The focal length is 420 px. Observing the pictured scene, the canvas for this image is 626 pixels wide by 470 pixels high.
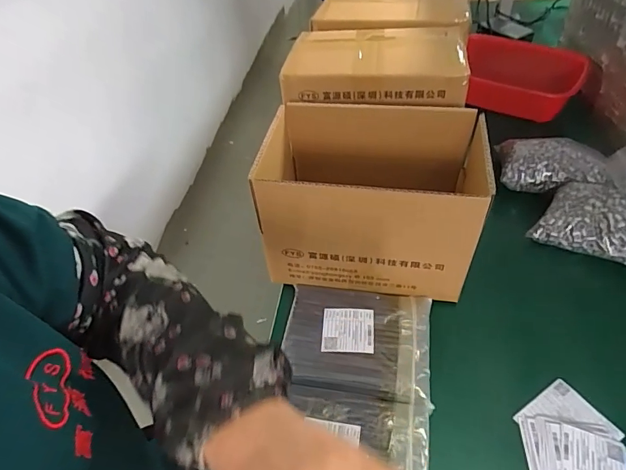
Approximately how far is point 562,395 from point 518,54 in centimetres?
81.5

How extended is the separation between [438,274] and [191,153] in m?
1.918

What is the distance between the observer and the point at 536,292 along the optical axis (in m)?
0.637

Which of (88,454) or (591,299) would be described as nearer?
(88,454)

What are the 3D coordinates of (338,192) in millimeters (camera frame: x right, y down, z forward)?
(28, -46, 463)

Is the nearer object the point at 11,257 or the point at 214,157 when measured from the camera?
the point at 11,257

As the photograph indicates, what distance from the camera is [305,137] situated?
0.642 meters

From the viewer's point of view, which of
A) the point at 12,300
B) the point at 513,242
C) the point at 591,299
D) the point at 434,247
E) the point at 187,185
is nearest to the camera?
the point at 12,300

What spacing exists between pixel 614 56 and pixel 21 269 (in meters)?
0.970

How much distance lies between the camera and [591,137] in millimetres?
880

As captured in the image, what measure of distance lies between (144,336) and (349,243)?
0.975 feet

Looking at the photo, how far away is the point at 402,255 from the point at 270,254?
175 mm

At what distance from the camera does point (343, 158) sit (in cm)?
65.9

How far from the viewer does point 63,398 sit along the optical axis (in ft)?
0.809

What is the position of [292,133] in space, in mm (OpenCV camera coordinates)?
(-31, -154, 644)

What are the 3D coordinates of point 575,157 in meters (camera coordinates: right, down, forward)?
(0.431, -0.127, 0.693)

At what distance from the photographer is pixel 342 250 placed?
53.3cm

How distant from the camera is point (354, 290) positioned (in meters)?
0.589

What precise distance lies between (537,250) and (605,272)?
0.310ft

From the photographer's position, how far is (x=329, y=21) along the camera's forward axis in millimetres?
731

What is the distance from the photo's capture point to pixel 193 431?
0.772 ft

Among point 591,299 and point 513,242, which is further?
point 513,242

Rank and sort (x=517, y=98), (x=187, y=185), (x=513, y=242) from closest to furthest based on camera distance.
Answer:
1. (x=513, y=242)
2. (x=517, y=98)
3. (x=187, y=185)
